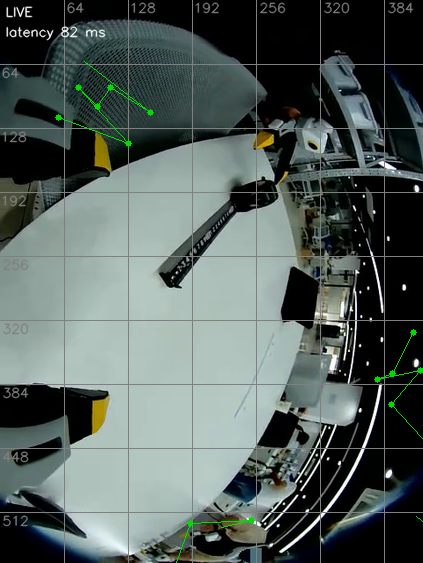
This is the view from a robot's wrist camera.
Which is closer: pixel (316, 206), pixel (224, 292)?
pixel (224, 292)

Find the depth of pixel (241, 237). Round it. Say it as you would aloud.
fourteen inches

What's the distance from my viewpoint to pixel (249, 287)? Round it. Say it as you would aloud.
sixteen inches

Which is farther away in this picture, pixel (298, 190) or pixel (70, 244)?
pixel (298, 190)

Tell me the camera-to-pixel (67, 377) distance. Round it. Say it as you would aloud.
five inches

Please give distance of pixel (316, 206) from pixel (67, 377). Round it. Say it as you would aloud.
two hundred three inches

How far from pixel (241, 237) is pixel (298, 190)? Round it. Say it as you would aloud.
one hundred sixty-five inches

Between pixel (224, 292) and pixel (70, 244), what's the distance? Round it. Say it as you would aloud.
ten inches

